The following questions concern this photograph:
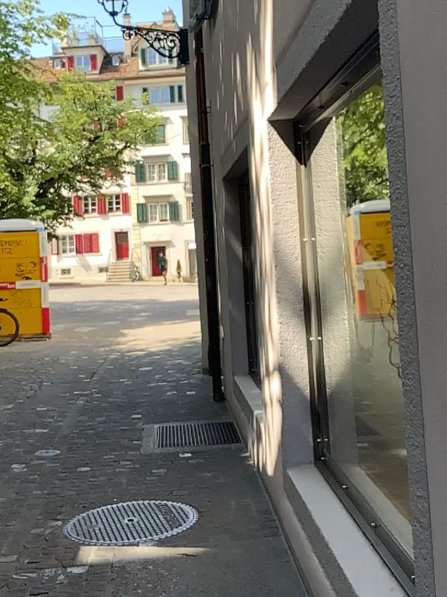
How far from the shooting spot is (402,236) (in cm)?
205

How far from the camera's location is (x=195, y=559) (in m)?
4.40

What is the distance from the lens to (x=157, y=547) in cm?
461

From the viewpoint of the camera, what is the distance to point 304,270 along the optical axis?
16.5 ft

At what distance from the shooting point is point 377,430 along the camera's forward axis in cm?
369

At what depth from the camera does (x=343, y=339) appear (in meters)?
4.41

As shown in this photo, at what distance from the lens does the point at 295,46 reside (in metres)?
3.29

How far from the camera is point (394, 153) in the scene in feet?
6.95

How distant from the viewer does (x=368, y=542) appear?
3.03m
